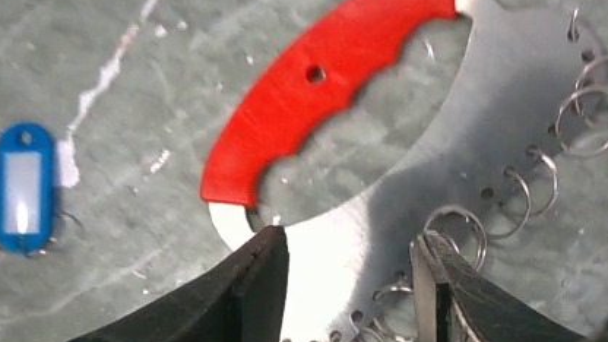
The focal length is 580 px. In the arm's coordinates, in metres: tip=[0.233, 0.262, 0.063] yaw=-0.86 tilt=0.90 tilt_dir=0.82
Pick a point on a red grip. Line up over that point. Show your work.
Red grip: at (313, 79)
Going straight down, the gripper lands at: (383, 219)
Gap right in the picture ≈ -0.024 m
Gap up in the picture ≈ 0.049 m
Picture right, in the arm's axes = (cos(yaw), sin(yaw)) = (cos(-0.86), sin(-0.86)) = (0.652, -0.758)
Picture up, in the arm's axes = (-sin(yaw), cos(yaw)) = (0.758, 0.652)
Move = gap right × picture right + gap up × picture up = -0.024 × (0.652, -0.758) + 0.049 × (0.758, 0.652) = (0.021, 0.050) m
Target = tip + move = (0.233, 0.262) + (0.021, 0.050) = (0.254, 0.312) m
Distance to move = √(0.021² + 0.050²) = 0.054 m
Lined up before the move (within 0.02 m)? 0.054 ≥ 0.02, so no
